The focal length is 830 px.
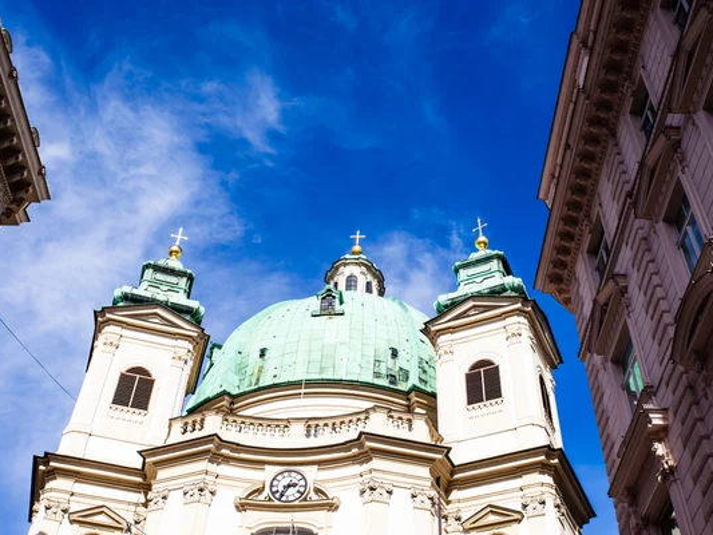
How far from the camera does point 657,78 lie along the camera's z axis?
1429 centimetres

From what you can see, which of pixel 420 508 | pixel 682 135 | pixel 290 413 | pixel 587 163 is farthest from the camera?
pixel 290 413

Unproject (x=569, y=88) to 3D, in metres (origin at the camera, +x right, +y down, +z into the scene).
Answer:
(4.55, -3.82, 17.79)

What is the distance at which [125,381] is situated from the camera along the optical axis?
109 ft

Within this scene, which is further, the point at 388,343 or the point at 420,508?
the point at 388,343

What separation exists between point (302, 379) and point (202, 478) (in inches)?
329

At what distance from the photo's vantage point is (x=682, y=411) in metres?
12.6

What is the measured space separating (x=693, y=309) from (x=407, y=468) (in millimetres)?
17053

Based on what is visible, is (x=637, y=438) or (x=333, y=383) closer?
(x=637, y=438)

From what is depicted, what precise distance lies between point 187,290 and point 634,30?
2788cm

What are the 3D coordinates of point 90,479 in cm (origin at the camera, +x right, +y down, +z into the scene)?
(-946, 753, 2949)

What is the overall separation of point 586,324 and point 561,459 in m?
11.8

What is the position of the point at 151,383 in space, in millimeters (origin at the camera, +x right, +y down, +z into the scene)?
(-8233, 4654, 33399)

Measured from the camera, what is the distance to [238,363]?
126 ft

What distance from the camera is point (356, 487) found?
2722cm

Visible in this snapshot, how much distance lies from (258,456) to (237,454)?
734 mm

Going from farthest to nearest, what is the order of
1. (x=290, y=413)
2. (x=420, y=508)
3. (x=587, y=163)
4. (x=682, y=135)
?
1. (x=290, y=413)
2. (x=420, y=508)
3. (x=587, y=163)
4. (x=682, y=135)

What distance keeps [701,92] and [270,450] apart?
19.9m

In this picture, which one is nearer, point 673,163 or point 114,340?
point 673,163

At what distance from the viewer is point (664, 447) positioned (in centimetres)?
1328

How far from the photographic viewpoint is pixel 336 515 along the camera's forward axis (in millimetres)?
26687

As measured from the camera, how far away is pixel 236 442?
2881cm

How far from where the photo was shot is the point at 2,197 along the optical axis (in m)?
19.0
